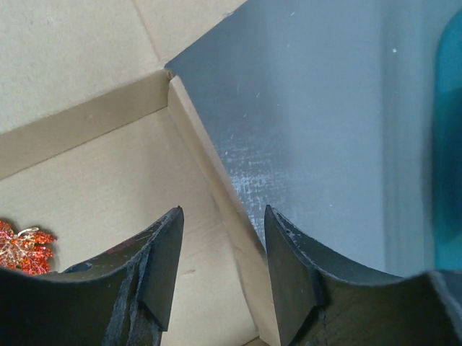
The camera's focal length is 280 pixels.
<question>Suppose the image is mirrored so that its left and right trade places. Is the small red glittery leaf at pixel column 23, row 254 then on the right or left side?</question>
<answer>Right.</answer>
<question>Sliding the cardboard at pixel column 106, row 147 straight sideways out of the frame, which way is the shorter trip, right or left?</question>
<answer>Left.</answer>
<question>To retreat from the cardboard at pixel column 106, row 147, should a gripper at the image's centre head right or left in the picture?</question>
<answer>Right.</answer>
